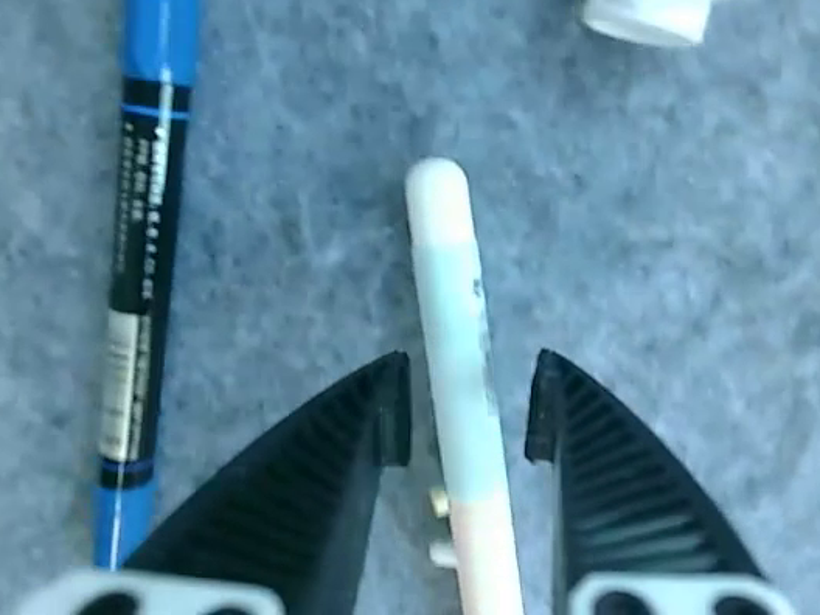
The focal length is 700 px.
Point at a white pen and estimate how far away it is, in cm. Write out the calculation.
Location: (457, 336)
Endpoints: (432, 392), (490, 384)
Size in pixels = sqrt((490 - 432)**2 + (392 - 384)**2) = 59 px
Actual size ~ 1.1 cm
Distance = focal length * actual size / size in pixels = 700 * 1.1 / 59 = 13.1 cm
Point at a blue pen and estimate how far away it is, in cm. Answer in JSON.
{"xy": [146, 180], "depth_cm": 11.8}
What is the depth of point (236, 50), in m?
0.126
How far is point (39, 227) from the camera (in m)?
0.130
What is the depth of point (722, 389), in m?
0.141
